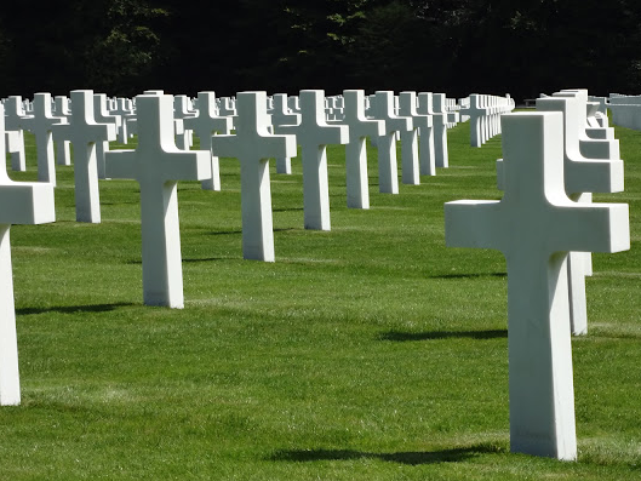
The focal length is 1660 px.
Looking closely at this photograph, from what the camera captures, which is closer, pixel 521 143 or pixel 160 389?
pixel 521 143

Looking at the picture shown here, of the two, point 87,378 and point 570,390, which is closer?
point 570,390

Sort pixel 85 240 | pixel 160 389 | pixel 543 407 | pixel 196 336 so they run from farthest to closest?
1. pixel 85 240
2. pixel 196 336
3. pixel 160 389
4. pixel 543 407

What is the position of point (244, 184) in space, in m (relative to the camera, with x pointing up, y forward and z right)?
(0.51, 15.11, -0.70)

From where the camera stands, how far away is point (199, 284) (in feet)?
44.3

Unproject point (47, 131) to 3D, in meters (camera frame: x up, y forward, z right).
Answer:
(1.52, 23.06, -3.79)

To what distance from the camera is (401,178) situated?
26.0 metres

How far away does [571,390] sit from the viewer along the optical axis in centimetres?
703

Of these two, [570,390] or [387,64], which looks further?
[387,64]

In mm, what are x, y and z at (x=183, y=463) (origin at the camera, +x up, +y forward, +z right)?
(-958, 7105, -588)

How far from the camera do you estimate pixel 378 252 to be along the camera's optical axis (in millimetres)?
15853

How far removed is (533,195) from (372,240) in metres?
9.95

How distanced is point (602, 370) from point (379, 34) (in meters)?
66.8

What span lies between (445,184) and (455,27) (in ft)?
182

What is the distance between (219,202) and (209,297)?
9.09 m

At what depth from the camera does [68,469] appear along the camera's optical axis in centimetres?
706

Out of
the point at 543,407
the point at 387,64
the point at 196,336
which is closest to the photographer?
the point at 543,407

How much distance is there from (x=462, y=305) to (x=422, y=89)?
214ft

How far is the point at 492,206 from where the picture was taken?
7.13 meters

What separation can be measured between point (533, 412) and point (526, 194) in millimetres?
924

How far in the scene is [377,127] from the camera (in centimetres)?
2011

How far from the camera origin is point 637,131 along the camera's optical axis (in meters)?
47.6

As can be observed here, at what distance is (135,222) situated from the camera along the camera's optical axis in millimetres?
18967
